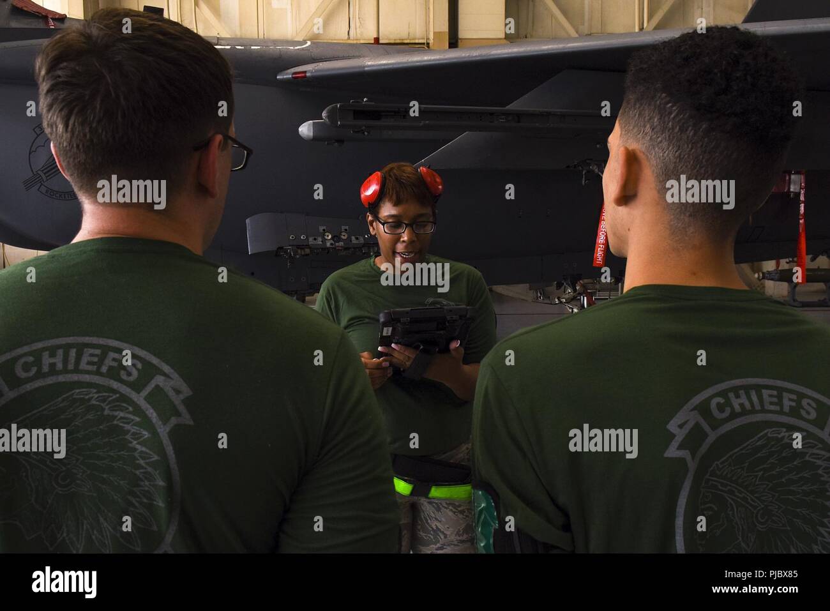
Camera-to-black eyeglasses @ <403, 226> range? Reply in plain English. -> Around 7.6 feet.
How do the red earmuff headband and the point at <111, 174> compare, which is closer to the camera? Reply in plain English. -> The nearer one is the point at <111, 174>.
The point at <373, 448> further away than the green t-shirt @ <401, 392>? Return a boolean. -> False
How far into the scene is the point at <640, 311>, counting from the camera? Reply in plain English. -> Close to 4.5 feet.
How far from the camera would you say the point at <111, 297> is? Reply in plain English. -> Somewhere near 4.4 feet.
